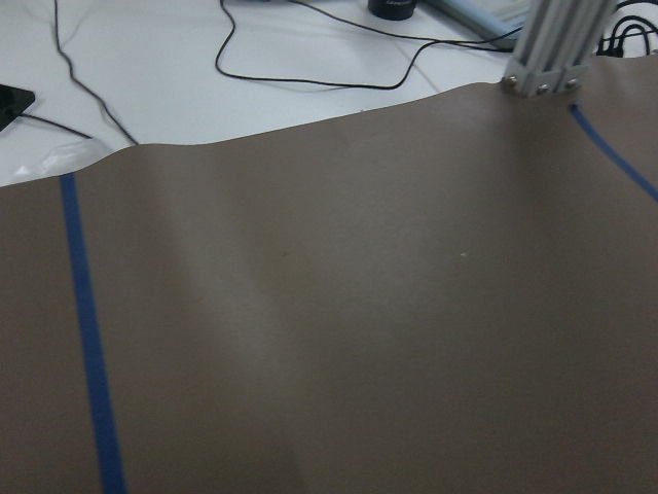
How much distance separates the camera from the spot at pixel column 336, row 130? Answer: Around 35.8cm
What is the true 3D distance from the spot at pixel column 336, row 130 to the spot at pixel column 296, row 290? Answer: Around 13.3cm
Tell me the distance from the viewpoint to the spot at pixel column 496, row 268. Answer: Around 31.6cm
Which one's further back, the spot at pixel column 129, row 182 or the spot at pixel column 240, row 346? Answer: The spot at pixel column 129, row 182
